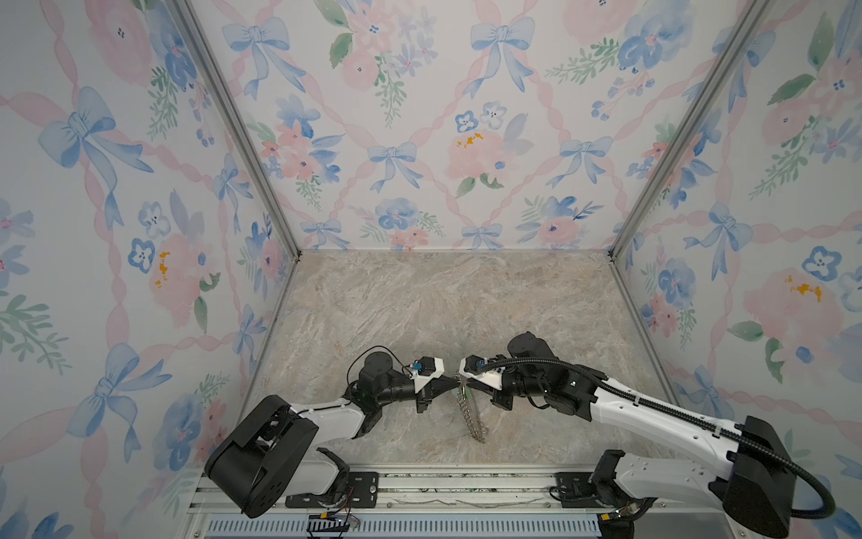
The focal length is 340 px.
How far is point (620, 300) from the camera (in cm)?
110.6
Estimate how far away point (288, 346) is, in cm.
99.2
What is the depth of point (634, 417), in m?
0.500
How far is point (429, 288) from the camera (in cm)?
113.5
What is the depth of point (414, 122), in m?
0.914
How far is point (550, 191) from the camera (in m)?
1.075
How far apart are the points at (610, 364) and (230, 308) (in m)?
1.065
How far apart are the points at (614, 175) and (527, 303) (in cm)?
47.8
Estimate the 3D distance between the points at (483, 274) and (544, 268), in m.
0.221
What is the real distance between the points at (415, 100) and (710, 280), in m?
0.878
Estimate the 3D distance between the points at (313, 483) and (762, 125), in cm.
115.2
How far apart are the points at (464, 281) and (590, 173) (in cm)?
51.5
